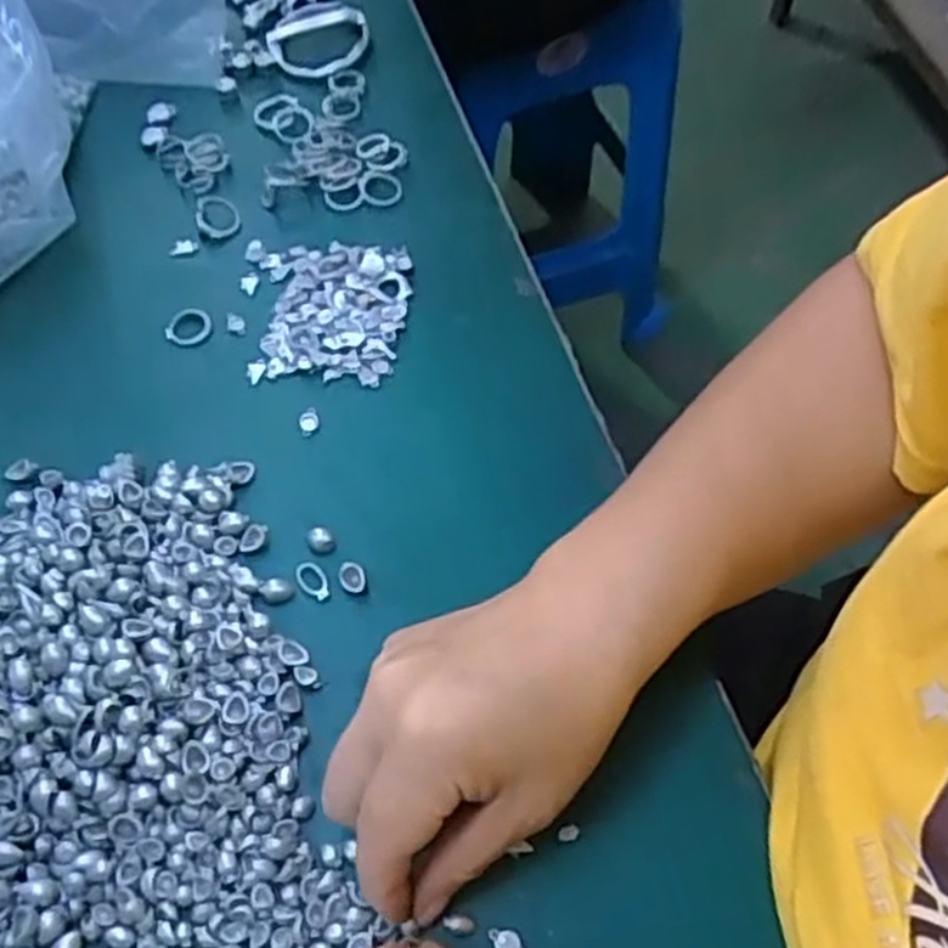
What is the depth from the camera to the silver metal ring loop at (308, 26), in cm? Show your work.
Edges: (265, 42), (369, 42)
Real size across the line of sight ≈ 6.0 cm
Size in the image = 369 - 265 = 104 px
Focal length ≈ 940 px
Distance = focal length · real size / size in the image = 940 · 6.0 / 104 = 54.2 cm
